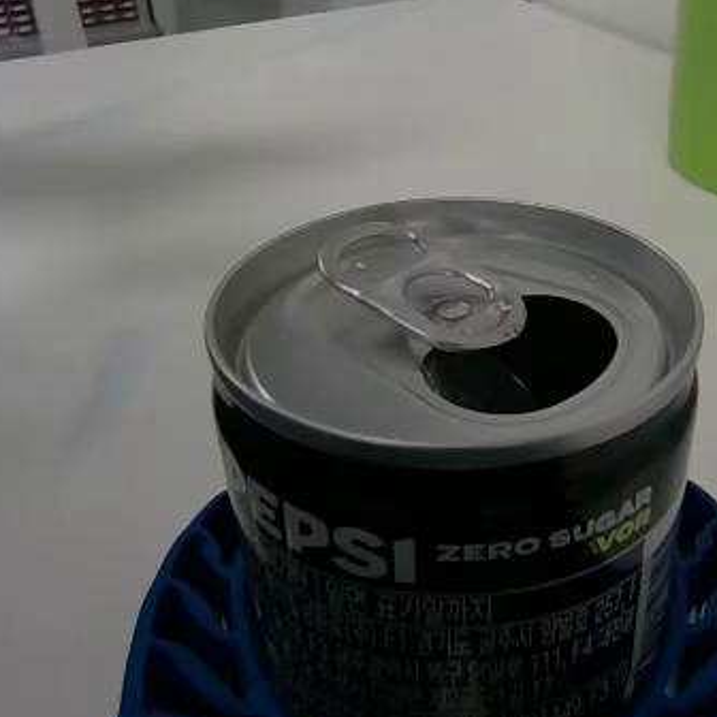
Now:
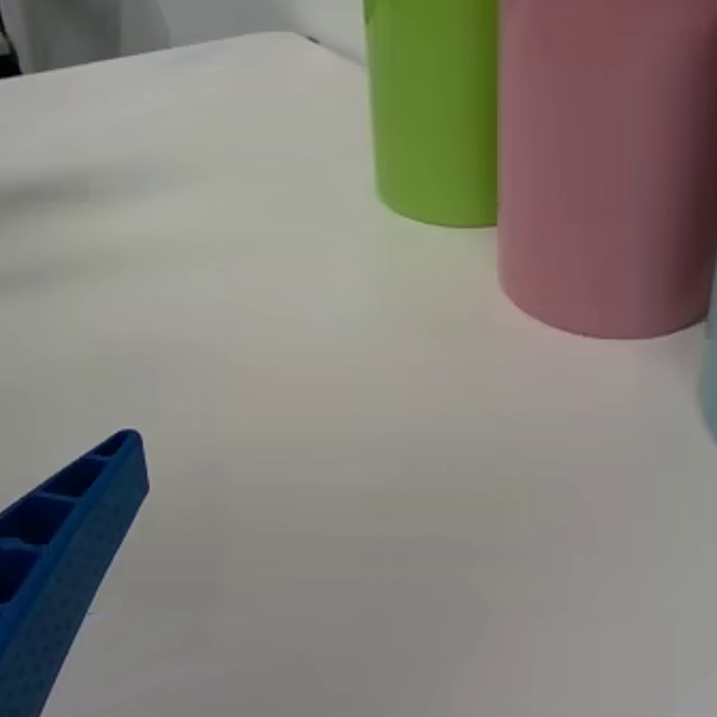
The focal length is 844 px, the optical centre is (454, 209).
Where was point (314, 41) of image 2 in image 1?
[529, 0]
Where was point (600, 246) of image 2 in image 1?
out of view
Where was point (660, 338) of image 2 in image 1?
out of view
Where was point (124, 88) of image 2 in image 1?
[322, 42]
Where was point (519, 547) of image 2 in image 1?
out of view
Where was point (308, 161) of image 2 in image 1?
[568, 125]
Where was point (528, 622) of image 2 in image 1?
out of view
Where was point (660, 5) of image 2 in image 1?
out of view
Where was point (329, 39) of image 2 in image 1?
out of view
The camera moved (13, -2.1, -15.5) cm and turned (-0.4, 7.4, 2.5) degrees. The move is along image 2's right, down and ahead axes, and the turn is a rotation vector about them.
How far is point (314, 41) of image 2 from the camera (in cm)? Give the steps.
Match in image 1: (529, 0)
Lens distortion: small
Without the rotation = (529, 0) rotated by (0.4, -7.4, -2.5) degrees = (411, -6)
Parallax in x = 411 - 314 = 97 px
Pixels from centre = 411 - 454 = -43 px
Depth = (focal length * move right - pixels from centre * move ahead) / parallax = (844 * 13 - (-43) * (-15.5)) / 97 = (10972 - 666.5) / 97 = 10305.5 / 97 = 106.2 cm
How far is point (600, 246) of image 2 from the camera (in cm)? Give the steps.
Match in image 1: out of view, so can't triangulate
Depth ~ 48.7 cm
